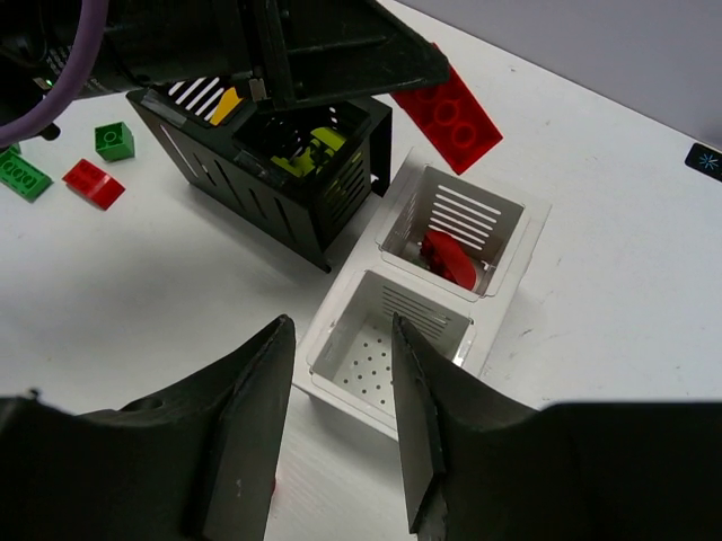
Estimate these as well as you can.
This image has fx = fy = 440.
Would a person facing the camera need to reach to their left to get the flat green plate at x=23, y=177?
no
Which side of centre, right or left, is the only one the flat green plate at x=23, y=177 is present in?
left
